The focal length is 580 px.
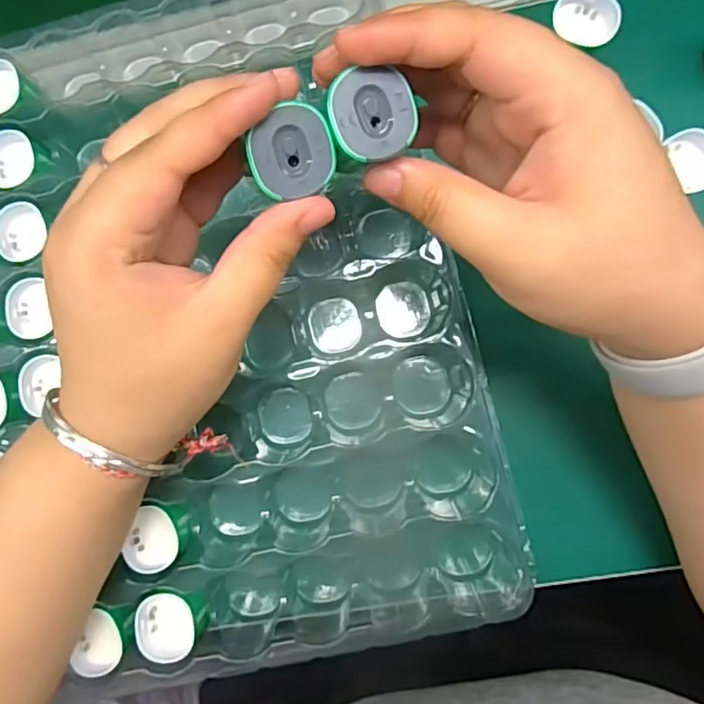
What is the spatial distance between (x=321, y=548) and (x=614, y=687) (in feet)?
0.414

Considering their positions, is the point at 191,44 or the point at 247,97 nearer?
the point at 247,97

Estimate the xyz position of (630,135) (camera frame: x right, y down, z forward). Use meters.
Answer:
(0.078, -0.062, 0.170)

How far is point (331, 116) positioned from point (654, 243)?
0.102m

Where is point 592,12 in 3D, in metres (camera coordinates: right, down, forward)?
(0.116, -0.167, 0.286)

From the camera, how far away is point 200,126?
0.158 m

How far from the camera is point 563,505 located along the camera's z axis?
0.323 m

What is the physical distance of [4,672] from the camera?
0.711 feet

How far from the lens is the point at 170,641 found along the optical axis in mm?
283

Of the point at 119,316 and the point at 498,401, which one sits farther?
the point at 498,401

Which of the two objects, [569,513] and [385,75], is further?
[569,513]

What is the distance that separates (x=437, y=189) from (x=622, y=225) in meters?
0.054

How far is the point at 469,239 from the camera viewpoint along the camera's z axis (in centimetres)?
18.8

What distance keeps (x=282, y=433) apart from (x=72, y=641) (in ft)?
0.430

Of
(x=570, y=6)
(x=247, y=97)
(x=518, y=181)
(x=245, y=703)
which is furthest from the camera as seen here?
(x=245, y=703)

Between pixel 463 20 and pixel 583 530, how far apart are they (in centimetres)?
25.7

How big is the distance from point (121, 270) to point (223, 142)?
1.91 inches

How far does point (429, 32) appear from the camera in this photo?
162 mm

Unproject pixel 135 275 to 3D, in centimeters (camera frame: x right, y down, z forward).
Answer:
(-6.7, -2.4, 16.9)

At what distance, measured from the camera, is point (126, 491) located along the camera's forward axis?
223 mm

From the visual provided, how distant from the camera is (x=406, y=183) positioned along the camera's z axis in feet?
0.630

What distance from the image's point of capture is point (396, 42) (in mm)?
163

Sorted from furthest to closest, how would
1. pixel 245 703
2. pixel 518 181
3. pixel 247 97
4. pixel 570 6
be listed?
pixel 245 703 > pixel 570 6 > pixel 518 181 > pixel 247 97
